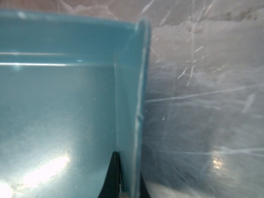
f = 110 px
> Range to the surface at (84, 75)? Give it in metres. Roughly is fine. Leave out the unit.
0.09
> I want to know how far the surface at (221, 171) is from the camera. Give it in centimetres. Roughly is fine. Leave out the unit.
8
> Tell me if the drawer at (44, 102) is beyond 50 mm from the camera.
Yes.
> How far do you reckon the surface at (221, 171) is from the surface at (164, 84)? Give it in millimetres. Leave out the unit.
67
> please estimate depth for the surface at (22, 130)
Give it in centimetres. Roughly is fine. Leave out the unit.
9
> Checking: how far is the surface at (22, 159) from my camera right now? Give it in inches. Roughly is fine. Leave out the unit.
4
